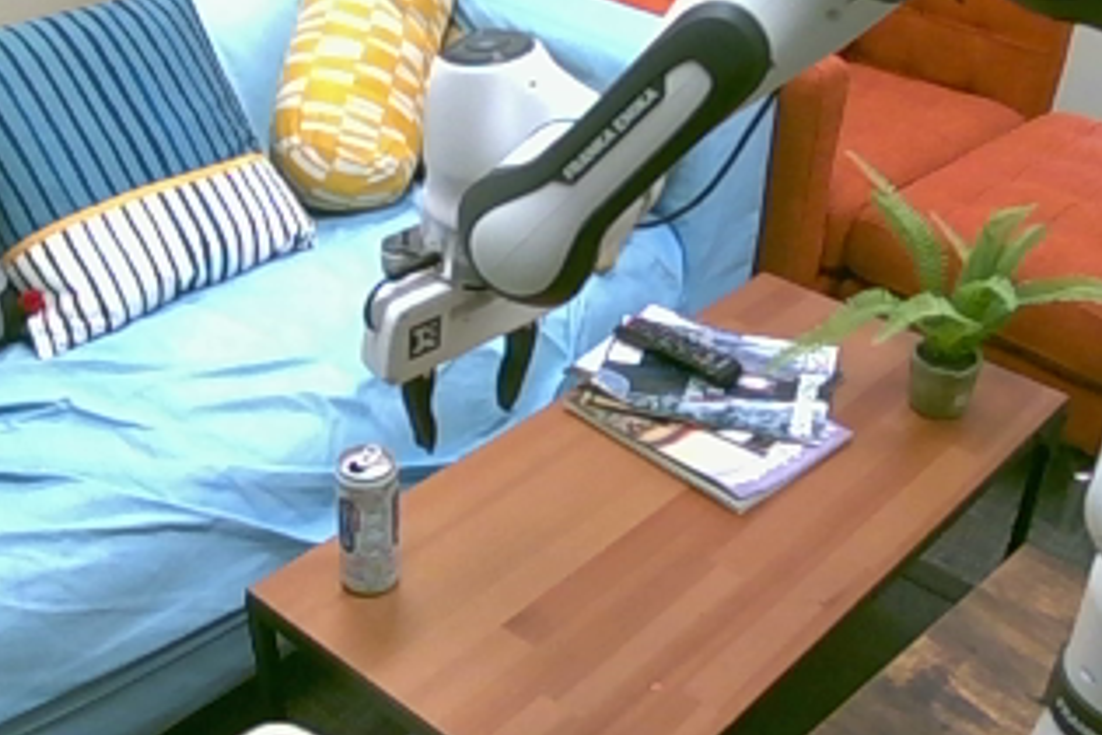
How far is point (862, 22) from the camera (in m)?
0.813
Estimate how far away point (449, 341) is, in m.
1.094
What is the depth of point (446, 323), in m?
1.080
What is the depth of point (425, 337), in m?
1.072
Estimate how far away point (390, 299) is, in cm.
104.0
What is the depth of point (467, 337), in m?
1.107
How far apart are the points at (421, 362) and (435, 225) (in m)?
0.113
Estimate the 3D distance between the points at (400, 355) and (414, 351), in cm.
1.4
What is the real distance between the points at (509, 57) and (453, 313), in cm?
21.4
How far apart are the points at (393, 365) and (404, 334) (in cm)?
2.7
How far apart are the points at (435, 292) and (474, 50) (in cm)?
18.5
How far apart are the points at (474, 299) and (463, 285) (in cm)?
2.4
